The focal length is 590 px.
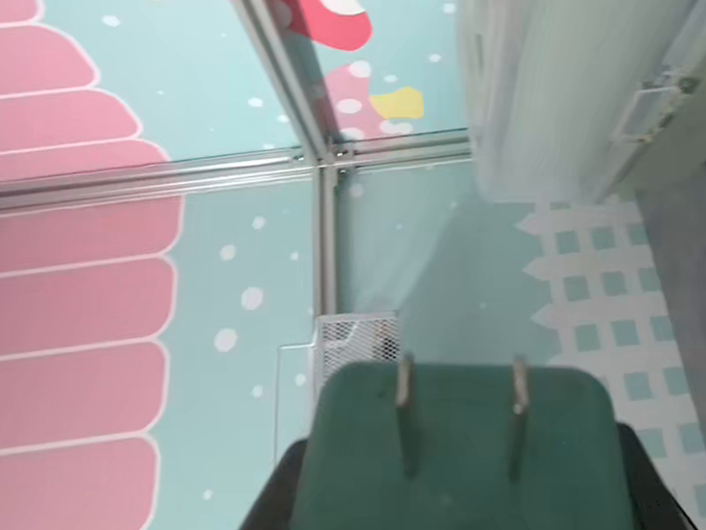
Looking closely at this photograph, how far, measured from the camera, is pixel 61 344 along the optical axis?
0.867m

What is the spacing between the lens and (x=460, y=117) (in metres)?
0.799

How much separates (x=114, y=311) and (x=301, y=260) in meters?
0.250

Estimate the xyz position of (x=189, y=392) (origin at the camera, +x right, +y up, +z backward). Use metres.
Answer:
(-0.194, -0.139, -0.819)

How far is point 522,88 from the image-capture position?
0.353 meters

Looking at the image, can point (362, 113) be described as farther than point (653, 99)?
Yes

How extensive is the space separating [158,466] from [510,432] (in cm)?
78.8

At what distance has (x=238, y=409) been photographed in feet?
2.632

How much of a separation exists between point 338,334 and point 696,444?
1.465 feet

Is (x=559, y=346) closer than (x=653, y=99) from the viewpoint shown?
No

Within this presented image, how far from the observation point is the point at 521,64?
32.9 cm

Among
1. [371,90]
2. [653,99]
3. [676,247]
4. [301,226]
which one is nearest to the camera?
[653,99]

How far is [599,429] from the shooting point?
7.5cm

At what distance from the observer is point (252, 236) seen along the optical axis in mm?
866

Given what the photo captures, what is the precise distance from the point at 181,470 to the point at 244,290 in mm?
206

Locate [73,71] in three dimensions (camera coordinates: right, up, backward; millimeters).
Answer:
(-306, 207, -693)

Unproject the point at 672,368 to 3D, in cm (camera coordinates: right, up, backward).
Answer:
(40.4, -12.1, -71.7)

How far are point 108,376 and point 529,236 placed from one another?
22.46 inches

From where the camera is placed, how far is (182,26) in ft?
2.052

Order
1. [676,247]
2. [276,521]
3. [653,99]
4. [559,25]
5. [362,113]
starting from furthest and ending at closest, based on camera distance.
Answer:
[362,113]
[676,247]
[653,99]
[559,25]
[276,521]

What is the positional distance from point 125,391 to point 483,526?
0.823m

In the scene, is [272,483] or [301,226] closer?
[272,483]

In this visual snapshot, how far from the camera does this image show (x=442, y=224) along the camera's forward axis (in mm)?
822
